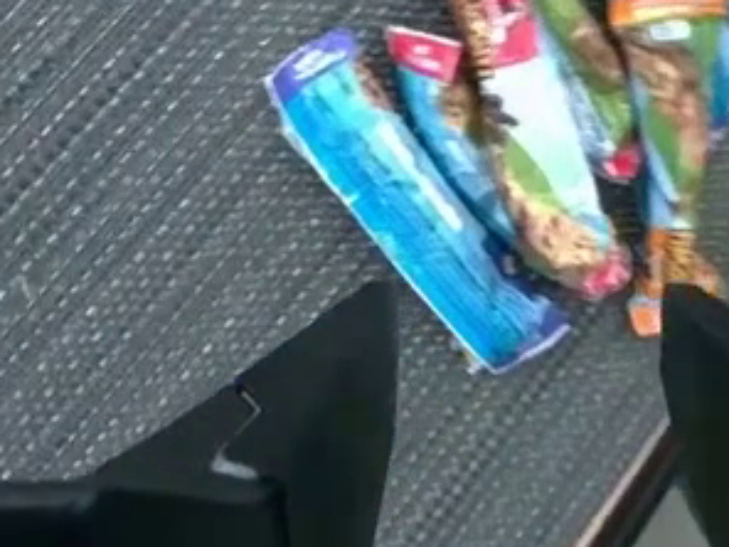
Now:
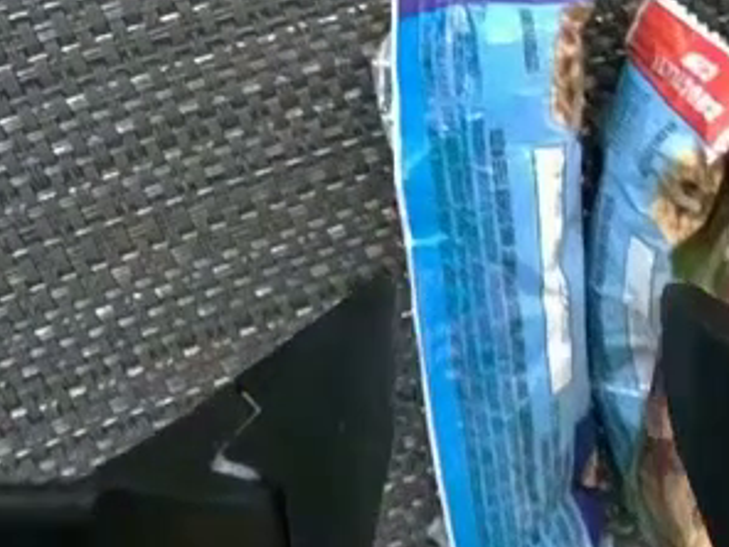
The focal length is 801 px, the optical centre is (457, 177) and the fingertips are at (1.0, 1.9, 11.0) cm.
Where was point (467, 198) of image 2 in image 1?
[358, 166]
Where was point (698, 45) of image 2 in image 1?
[417, 41]
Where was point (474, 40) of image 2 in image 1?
[320, 97]
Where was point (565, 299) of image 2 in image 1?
[434, 185]
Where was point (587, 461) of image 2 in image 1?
[503, 261]
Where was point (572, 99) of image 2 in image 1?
[378, 97]
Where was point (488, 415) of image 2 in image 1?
[431, 258]
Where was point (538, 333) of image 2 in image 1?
[430, 209]
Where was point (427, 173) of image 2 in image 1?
[334, 166]
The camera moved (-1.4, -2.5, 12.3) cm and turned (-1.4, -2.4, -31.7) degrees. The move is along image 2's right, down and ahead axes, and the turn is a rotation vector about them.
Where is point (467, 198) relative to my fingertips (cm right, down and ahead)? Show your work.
In image 1: (358, 166)
Lens distortion: small
Without the rotation = (358, 166) rotated by (1.4, 2.4, 31.7) degrees = (416, 106)
Parallax in y = 106 - 198 = -92 px
Pixels from centre = 106 - 177 = -71 px
Depth = (focal length * move down - pixels from centre * move ahead) / parallax = (801 * (-2.5) - (-71) * 12.3) / (-92) = (-2002.5 - (-873.3)) / (-92) = -1129.2 / (-92) = 12.3 cm
Right of the camera = (x - centre x) * depth / focal length = (467 - 457) * 12.3 / 801 = 0.2 cm
Down from the camera = (y - centre y) * depth / focal length = (198 - 177) * 12.3 / 801 = 0.3 cm
From the fingertips = (right, down, depth) - fingertips = (0.2, 0.3, 12.3) - (1.0, 1.9, 11.0) = (-0.8, -1.6, 1.3) cm
Would the fingertips close on that exact spot? no
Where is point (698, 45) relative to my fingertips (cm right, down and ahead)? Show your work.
In image 1: (417, 41)
Lens distortion: small
Without the rotation = (417, 41) rotated by (1.4, 2.4, 31.7) degrees = (532, 30)
Parallax in x = 532 - 698 = -166 px
Pixels from centre = 532 - 457 = 75 px
Depth = (focal length * move right - pixels from centre * move ahead) / parallax = (801 * (-1.4) - 75 * 12.3) / (-166) = (-1121.4 - 922.5) / (-166) = -2043.9 / (-166) = 12.3 cm
Right of the camera = (x - centre x) * depth / focal length = (698 - 457) * 12.3 / 801 = 3.7 cm
Down from the camera = (y - centre y) * depth / focal length = (45 - 177) * 12.3 / 801 = -2.0 cm
From the fingertips = (right, down, depth) - fingertips = (3.7, -2.0, 12.3) - (1.0, 1.9, 11.0) = (2.7, -3.9, 1.3) cm
Would the fingertips close on that exact spot? no
